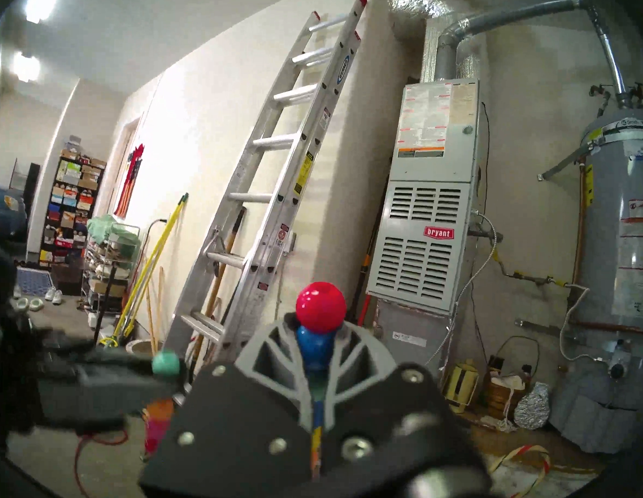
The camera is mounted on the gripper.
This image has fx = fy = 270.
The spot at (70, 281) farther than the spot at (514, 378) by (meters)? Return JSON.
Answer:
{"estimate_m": 1.78}
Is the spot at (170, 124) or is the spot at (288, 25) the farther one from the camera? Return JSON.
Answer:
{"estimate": "spot at (170, 124)"}
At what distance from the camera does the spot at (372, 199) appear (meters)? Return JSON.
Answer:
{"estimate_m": 1.68}
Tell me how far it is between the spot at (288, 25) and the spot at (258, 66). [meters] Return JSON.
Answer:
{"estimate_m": 0.37}
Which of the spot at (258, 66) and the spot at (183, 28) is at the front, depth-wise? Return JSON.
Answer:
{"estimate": "spot at (258, 66)"}
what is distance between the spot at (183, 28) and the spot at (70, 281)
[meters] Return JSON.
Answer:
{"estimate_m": 3.28}
